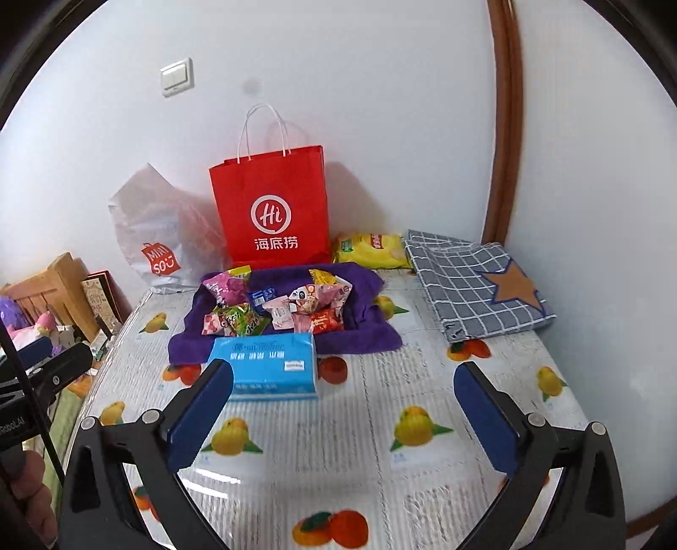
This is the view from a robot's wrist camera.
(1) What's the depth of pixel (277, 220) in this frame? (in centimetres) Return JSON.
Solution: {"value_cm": 49.9}
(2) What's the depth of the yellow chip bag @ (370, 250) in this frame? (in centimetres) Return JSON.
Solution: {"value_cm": 58.6}
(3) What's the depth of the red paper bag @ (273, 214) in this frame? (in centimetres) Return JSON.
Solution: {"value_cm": 49.1}
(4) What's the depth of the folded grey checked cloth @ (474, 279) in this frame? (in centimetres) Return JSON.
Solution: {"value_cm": 51.8}
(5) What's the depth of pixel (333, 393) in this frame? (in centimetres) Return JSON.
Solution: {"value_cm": 34.9}
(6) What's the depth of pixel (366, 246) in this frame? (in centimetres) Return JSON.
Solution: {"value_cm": 59.1}
